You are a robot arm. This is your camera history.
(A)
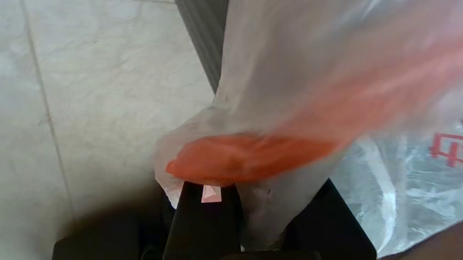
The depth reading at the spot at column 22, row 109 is 37.8 cm.
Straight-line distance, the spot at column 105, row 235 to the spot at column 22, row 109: 25.5 cm.
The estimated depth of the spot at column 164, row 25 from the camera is 34.5 cm.
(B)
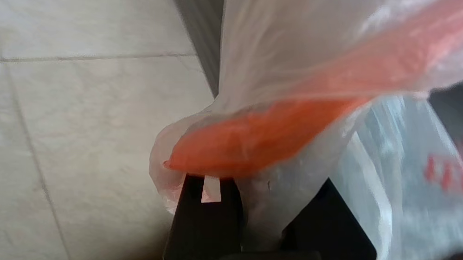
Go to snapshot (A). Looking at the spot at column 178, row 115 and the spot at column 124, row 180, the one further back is the spot at column 124, row 180.
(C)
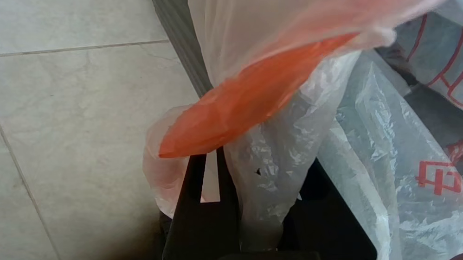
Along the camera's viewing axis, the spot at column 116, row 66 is 36.3 cm out.
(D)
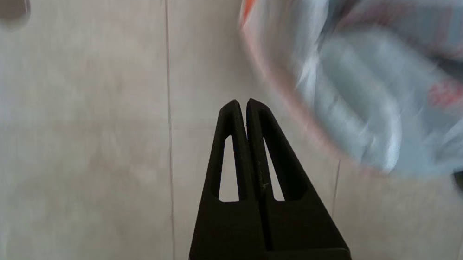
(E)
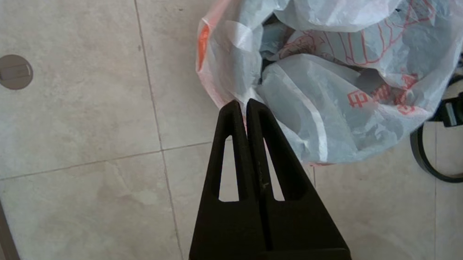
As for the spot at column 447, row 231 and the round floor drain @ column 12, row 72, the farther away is the spot at column 447, row 231.
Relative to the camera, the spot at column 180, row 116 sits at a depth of 57.3 cm.
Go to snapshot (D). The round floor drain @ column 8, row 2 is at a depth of 40.9 cm.
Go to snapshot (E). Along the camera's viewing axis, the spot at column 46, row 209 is 55.8 cm out.
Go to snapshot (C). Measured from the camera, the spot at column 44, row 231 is 46.1 cm away.
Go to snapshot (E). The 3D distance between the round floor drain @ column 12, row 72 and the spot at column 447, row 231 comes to 101.2 cm.
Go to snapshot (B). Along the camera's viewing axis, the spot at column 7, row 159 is 35.6 cm out.
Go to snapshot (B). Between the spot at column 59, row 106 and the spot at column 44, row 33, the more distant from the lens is the spot at column 59, row 106.
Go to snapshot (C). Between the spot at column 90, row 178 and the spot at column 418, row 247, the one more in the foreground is the spot at column 418, row 247.
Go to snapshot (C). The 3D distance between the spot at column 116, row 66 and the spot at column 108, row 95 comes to 4.1 cm.
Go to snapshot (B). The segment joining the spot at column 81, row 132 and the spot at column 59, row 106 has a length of 4.3 cm.
